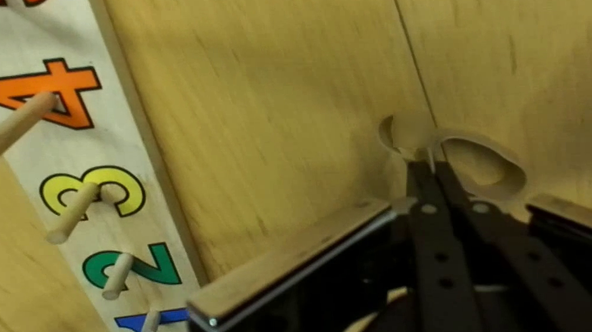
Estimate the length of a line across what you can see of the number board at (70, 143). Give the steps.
Physical size ≈ 5.9 cm
Edges: (9, 166), (144, 116)
Size in pixels = √((144 − 9)² + (166 − 116)²) = 144 px
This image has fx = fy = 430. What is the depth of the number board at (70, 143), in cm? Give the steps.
Distance = focal length × physical size ÷ size in pixels = 430 × 5.9 ÷ 144 = 17.6 cm
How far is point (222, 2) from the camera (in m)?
0.159
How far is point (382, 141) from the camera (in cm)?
19.5
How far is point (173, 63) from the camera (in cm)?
16.8
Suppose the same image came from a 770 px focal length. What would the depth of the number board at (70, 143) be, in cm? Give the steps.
Distance = focal length × physical size ÷ size in pixels = 770 × 5.9 ÷ 144 = 31.5 cm
